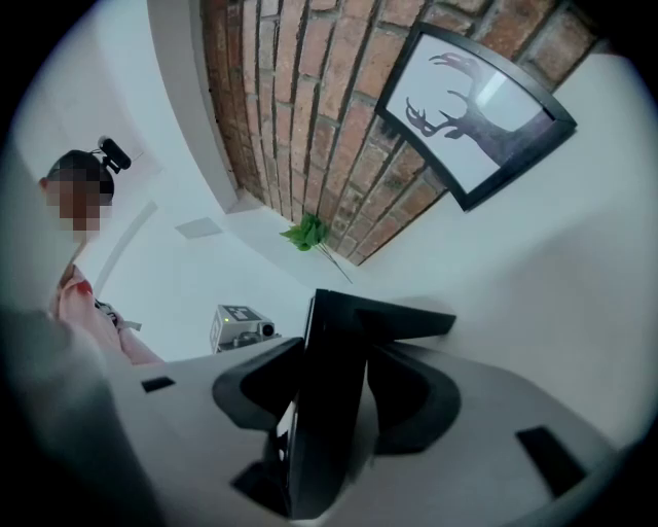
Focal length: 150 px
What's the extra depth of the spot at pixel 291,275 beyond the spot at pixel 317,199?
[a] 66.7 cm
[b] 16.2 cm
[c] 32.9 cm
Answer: b
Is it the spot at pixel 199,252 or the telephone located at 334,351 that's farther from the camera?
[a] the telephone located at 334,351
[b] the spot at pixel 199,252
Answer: b
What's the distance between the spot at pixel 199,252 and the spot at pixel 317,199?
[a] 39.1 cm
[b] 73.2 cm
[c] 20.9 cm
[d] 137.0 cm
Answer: b
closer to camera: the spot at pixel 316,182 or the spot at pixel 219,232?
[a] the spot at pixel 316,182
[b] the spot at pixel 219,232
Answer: a
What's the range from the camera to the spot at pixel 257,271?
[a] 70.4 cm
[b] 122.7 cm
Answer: a
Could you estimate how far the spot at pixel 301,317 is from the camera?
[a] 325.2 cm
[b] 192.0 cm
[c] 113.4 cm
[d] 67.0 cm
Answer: d
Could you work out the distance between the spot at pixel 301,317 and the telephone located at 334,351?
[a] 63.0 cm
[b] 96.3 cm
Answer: a
